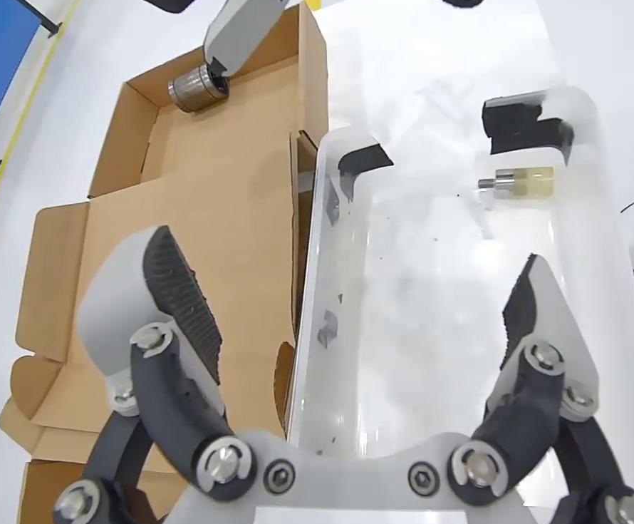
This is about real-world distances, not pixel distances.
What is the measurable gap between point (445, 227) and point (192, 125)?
1.350 ft

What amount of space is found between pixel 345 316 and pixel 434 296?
8.0 centimetres

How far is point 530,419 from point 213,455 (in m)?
0.063

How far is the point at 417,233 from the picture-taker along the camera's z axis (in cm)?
32.1

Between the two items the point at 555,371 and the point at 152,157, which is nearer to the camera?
the point at 555,371

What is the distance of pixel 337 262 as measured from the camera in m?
0.291

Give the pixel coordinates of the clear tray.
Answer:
(432,227)

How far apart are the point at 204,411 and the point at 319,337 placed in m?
0.181

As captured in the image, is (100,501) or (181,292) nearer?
(100,501)

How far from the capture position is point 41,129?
231.7cm

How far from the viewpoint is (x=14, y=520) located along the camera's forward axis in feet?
4.533

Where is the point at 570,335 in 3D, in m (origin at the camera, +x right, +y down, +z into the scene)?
(0.067, 0.020, 0.085)

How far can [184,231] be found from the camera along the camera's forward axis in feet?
1.222

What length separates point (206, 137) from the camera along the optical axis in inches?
19.57

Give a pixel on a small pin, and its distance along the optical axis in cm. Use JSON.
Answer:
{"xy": [522, 181], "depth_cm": 29.3}

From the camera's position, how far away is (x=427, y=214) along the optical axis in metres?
0.321

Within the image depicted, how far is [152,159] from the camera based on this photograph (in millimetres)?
533

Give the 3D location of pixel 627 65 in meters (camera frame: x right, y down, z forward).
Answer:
(0.920, -0.578, 0.862)

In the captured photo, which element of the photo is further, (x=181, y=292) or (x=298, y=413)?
(x=298, y=413)
